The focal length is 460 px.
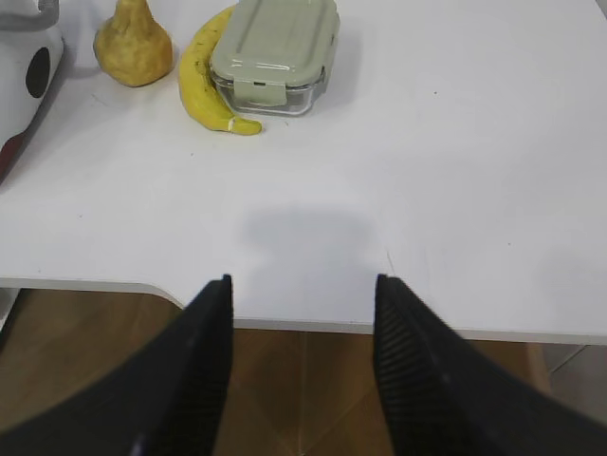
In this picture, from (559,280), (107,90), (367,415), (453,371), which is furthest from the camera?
(367,415)

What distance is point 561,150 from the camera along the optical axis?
1.377 feet

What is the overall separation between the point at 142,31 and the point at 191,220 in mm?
195

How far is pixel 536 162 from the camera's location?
0.411 metres

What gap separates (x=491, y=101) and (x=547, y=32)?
14.4 cm

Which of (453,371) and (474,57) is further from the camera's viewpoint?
(474,57)

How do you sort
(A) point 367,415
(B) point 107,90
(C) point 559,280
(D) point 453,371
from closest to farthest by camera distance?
(D) point 453,371 → (C) point 559,280 → (B) point 107,90 → (A) point 367,415

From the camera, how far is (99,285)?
0.361 metres

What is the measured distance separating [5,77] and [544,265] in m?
0.430

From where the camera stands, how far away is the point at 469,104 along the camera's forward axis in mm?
457

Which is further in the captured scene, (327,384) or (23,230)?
(327,384)

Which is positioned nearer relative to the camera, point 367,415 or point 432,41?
point 432,41

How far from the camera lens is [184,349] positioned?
0.274 feet

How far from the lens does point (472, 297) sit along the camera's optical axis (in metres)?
0.338

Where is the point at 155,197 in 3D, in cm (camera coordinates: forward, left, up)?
(39.9, 12.9, 1.2)

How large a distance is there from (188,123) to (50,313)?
1066 mm

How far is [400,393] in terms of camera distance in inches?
3.80

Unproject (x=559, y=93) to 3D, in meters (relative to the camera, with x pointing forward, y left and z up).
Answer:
(0.464, -0.251, 0.116)

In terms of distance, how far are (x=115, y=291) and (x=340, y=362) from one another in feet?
2.886

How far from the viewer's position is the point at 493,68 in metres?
0.489

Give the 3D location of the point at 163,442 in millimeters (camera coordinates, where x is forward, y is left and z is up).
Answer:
(65, 20, -32)

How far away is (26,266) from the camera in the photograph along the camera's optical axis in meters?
0.364

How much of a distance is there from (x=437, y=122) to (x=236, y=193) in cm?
20.2
